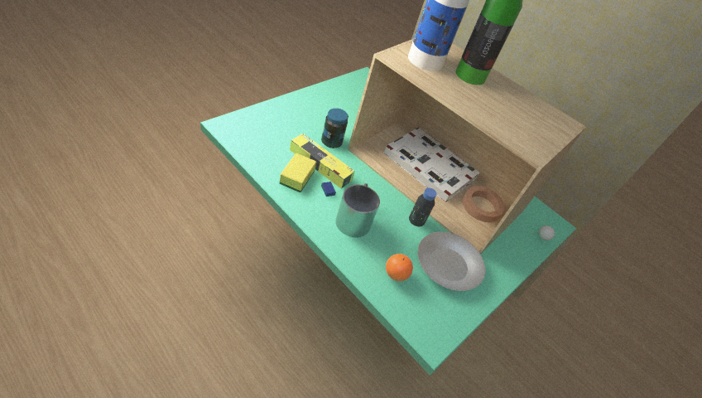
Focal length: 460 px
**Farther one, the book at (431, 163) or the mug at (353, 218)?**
the book

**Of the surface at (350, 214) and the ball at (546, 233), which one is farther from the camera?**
the ball at (546, 233)

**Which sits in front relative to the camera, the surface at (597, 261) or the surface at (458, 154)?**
the surface at (458, 154)

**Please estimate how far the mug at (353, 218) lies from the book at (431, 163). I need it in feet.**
1.2 ft

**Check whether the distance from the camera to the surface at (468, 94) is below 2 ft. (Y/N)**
N

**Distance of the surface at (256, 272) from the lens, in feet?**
5.5 ft

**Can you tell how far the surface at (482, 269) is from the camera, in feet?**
3.6 ft

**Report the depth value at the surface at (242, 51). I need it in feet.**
8.6 ft

